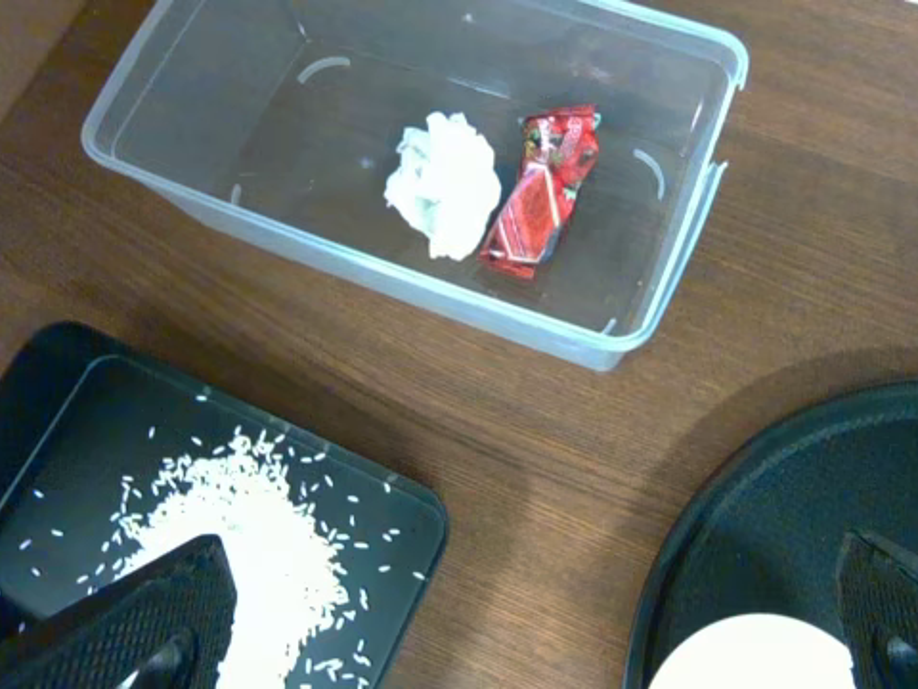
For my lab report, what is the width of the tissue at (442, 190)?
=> 68 mm
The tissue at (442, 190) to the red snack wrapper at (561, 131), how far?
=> 87 mm
